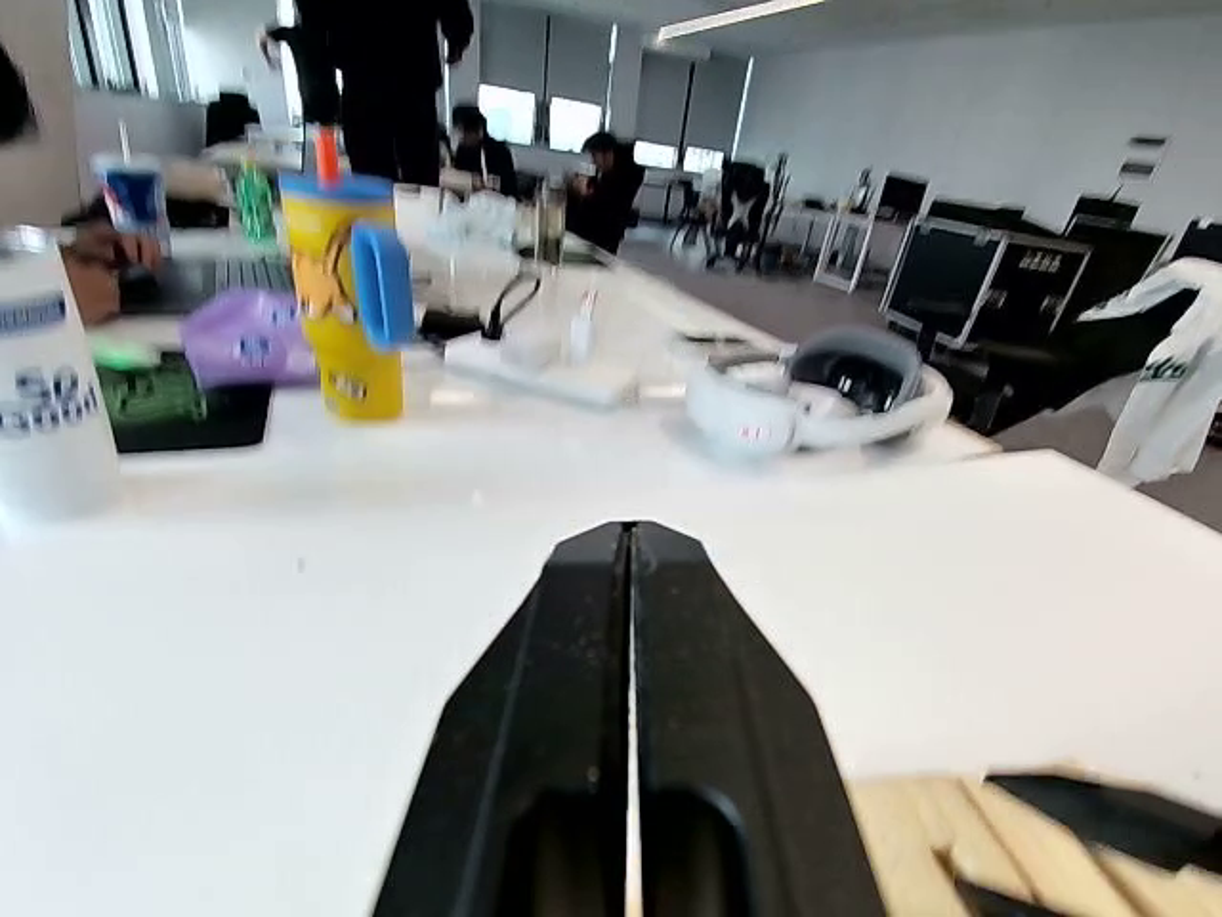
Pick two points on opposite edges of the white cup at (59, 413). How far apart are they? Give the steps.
Real size ≈ 15.4 cm
Opposite edges: (59, 256), (59, 518)
Apparent size = 518 − 256 = 262 px
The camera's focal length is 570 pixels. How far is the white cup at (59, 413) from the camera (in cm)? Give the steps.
Distance = focal length × real size / apparent size = 570 × 15.4 / 262 = 33.5 cm
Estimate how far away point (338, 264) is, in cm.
46.0
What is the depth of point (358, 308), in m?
0.479
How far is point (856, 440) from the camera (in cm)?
54.8
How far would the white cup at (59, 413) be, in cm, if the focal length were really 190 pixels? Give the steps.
Distance = focal length × real size / apparent size = 190 × 15.4 / 262 = 11.2 cm
